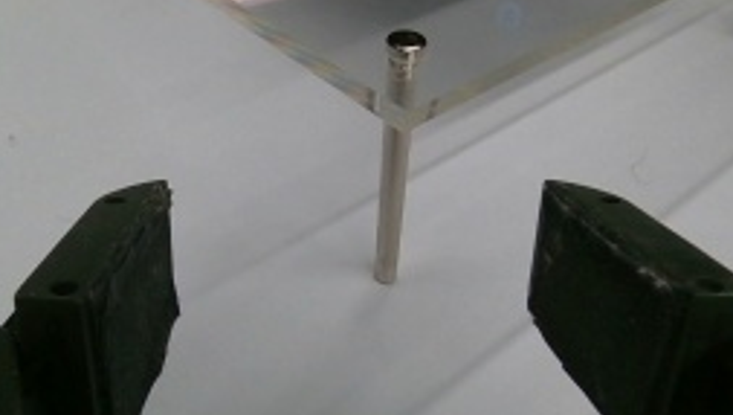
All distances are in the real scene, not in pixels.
[INFO] straight-line distance point [569, 100] to point [638, 233]: 0.158 m
[INFO] point [638, 233] distance to camera: 0.087 m
[INFO] distance camera to point [363, 259]: 0.172 m
[INFO] nearer of point [549, 251] and point [569, 100]: point [549, 251]
